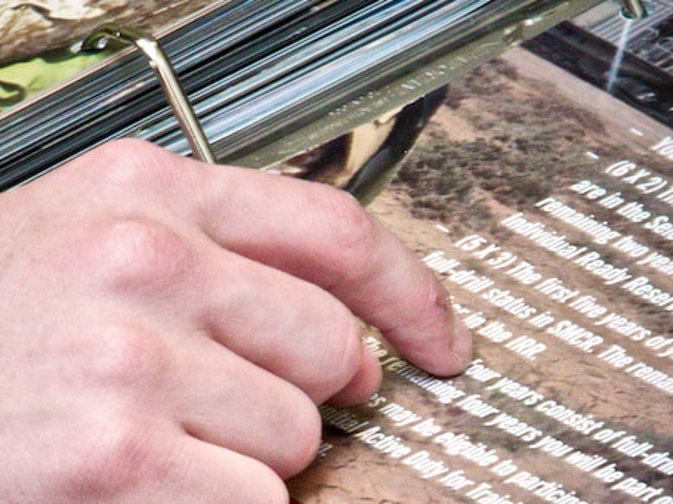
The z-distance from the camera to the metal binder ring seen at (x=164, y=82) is 44 cm.
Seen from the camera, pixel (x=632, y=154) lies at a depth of 45 cm.
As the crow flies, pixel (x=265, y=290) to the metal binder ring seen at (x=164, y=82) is 6 cm.
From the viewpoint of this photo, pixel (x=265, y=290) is 40 cm away.
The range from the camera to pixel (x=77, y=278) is 39 cm.
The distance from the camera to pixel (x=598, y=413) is 41 cm.
